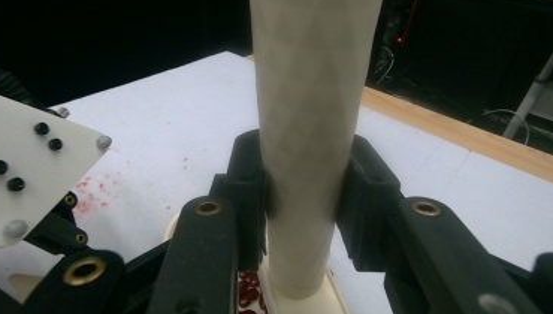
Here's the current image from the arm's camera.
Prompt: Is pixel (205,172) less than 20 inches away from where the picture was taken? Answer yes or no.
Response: Yes.

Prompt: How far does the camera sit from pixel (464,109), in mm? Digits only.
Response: 1638

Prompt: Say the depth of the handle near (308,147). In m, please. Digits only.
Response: 0.075

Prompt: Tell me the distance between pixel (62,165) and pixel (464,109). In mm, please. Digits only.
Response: 1849

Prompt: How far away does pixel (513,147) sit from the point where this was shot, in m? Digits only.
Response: 0.402

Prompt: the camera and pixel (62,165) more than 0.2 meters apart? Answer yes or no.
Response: No.

